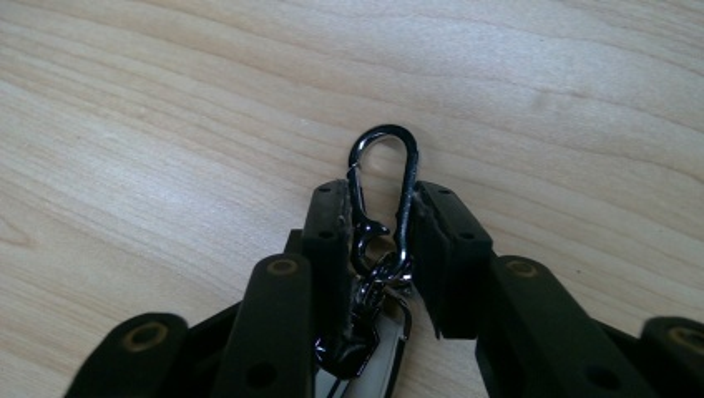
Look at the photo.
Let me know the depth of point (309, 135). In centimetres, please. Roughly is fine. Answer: 11 cm
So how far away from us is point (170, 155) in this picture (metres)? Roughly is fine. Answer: 0.12 m
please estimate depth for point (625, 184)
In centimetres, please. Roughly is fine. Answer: 11 cm
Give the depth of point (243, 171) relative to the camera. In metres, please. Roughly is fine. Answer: 0.12 m
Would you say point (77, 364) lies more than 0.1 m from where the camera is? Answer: Yes
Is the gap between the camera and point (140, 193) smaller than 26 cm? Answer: Yes
